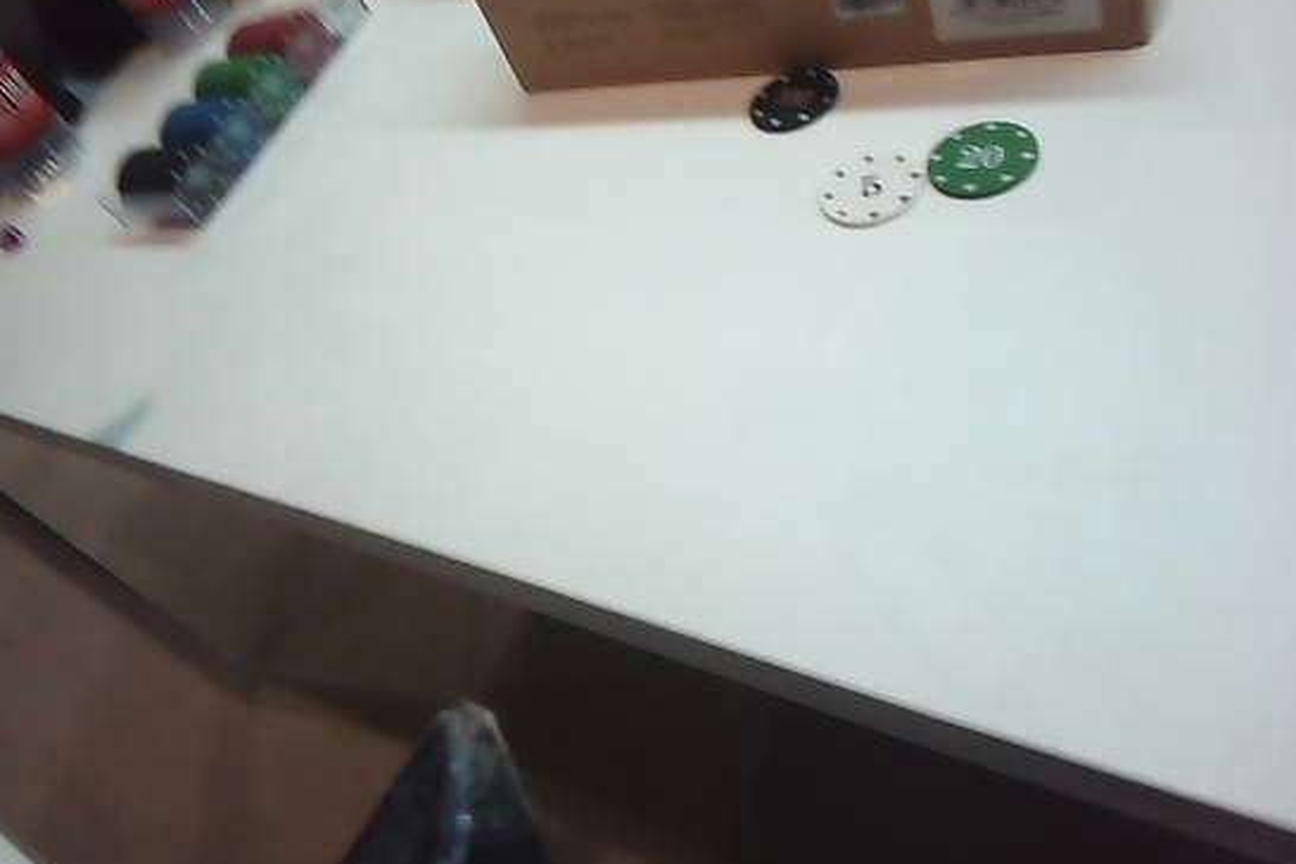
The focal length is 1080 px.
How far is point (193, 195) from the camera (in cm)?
61.2
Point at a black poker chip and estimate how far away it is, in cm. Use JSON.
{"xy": [791, 98], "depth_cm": 46.7}
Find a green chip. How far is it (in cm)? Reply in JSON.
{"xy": [981, 162], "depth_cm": 39.3}
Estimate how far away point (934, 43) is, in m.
0.439
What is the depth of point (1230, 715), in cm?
24.7
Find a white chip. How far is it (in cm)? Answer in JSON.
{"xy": [874, 186], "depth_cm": 41.0}
